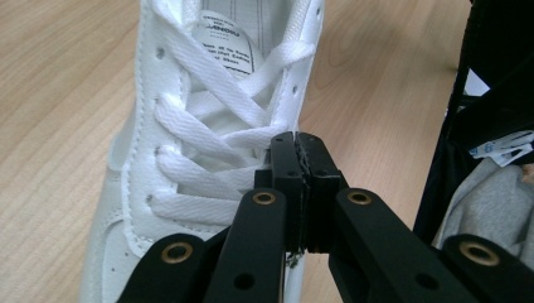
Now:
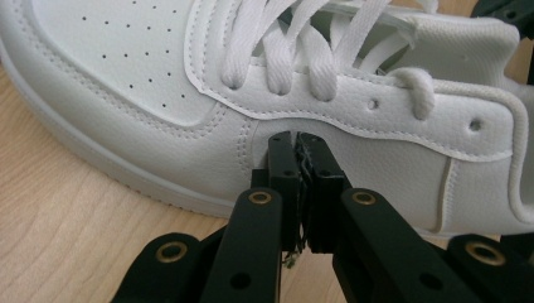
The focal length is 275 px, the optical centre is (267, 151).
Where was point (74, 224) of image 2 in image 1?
out of view
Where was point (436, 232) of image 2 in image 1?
hidden
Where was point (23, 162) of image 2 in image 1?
out of view
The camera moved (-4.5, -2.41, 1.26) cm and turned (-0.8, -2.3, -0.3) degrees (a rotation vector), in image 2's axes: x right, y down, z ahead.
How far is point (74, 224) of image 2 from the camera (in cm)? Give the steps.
In image 1: out of view, so can't triangulate
Depth: about 12.2 cm
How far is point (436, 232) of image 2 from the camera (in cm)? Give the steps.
In image 1: hidden, so can't triangulate
Depth: about 12.3 cm
